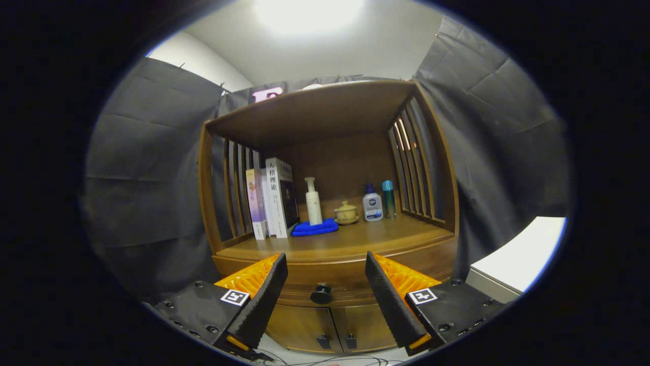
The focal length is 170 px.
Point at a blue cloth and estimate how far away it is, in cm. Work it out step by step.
Location: (303, 230)
Opposite edges: (293, 230), (337, 224)
Apparent span = √((337 − 293)² + (230 − 224)²) = 44 px
Actual span ≈ 13.0 cm
Distance = focal length × actual span / apparent span = 170 × 13.0 / 44 = 50.2 cm
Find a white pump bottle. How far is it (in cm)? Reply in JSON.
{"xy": [312, 194], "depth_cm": 53.9}
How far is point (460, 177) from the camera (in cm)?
75.2
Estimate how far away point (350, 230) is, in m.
0.46
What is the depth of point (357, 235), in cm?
40.3
